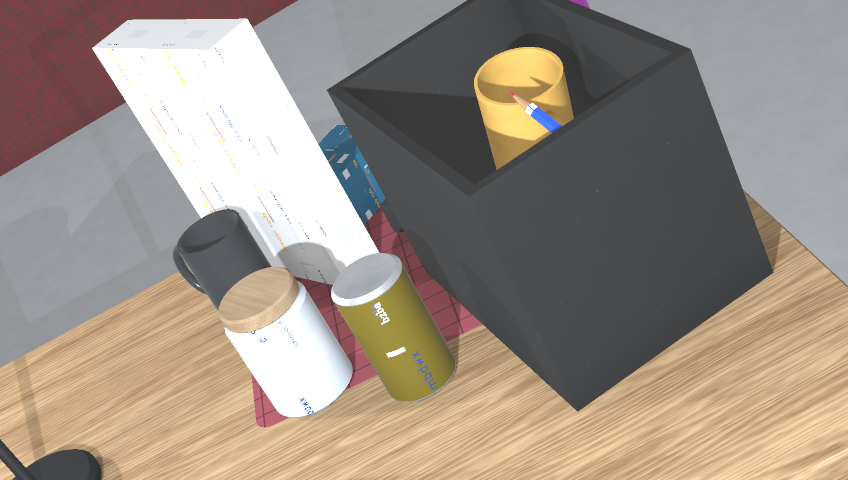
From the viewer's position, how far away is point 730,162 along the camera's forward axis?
1.03 m

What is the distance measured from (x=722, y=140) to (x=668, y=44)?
8.7cm

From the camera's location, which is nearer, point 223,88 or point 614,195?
point 614,195

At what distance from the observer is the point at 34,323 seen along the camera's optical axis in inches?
141.99

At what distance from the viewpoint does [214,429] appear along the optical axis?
1.25m

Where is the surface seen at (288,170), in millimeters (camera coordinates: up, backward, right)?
(67, -1278, -130)

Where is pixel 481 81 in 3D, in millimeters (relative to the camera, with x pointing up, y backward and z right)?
(136, -1143, 49)

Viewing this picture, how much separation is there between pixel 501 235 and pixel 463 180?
4.9 cm

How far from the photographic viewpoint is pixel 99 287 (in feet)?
11.85

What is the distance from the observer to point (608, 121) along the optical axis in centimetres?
97.2

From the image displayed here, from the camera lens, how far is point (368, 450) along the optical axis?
1132mm

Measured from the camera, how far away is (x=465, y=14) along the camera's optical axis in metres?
1.22

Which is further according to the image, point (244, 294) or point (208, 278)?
point (208, 278)

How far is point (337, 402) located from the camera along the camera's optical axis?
1.21 meters

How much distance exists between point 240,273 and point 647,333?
460 mm

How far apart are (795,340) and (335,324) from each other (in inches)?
18.52

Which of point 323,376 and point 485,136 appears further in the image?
point 485,136
